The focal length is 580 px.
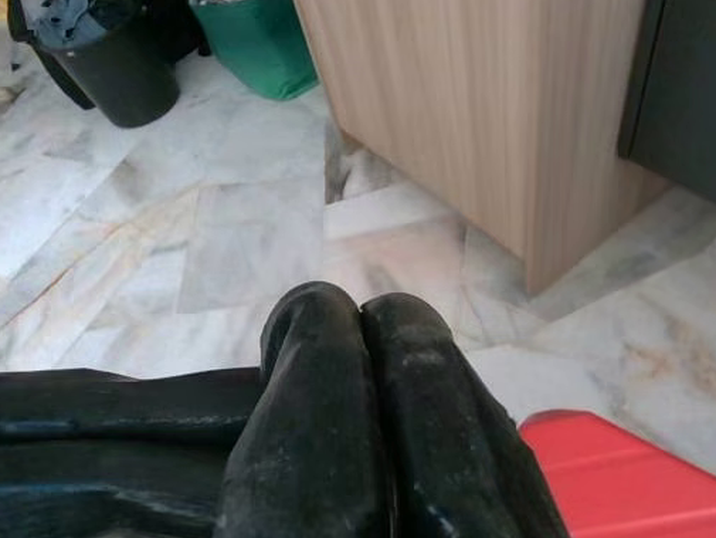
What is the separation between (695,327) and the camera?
89.9 cm

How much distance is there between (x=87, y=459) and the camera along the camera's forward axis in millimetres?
95

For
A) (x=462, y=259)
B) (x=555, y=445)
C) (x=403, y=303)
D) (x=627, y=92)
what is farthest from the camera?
(x=462, y=259)

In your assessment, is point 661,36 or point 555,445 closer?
point 555,445

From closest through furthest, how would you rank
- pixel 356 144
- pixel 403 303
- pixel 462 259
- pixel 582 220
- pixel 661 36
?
pixel 403 303 < pixel 661 36 < pixel 582 220 < pixel 462 259 < pixel 356 144

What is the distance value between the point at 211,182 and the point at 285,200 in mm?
227

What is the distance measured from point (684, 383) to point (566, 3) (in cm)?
57.8

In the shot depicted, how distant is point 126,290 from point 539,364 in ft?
2.850

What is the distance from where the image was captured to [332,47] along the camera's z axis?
1.029 m

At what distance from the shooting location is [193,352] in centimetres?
108.7

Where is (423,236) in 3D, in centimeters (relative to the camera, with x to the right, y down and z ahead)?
(12.6, -6.3, 112.4)

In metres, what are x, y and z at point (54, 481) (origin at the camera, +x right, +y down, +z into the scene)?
(-0.051, 0.036, 0.093)

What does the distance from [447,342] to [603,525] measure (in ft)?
1.214

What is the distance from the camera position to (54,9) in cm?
146.3

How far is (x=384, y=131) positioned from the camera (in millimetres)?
1064

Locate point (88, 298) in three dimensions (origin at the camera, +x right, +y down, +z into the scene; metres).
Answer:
(-0.603, 0.067, 1.248)

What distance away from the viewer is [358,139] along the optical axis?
1.213 metres

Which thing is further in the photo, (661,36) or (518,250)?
(518,250)

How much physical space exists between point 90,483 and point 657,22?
0.767m

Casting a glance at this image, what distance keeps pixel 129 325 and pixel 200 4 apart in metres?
0.810

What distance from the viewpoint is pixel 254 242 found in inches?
48.26

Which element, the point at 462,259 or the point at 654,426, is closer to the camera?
the point at 654,426

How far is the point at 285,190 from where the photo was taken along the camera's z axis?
1.294 meters
